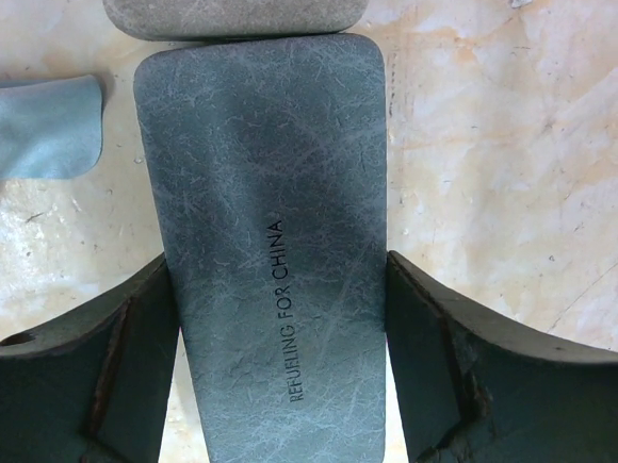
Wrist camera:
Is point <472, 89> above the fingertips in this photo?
yes
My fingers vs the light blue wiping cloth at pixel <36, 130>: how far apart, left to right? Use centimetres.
7.3 centimetres left
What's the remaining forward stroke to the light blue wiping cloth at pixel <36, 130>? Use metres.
0.013 metres
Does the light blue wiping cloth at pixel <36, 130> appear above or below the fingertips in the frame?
above
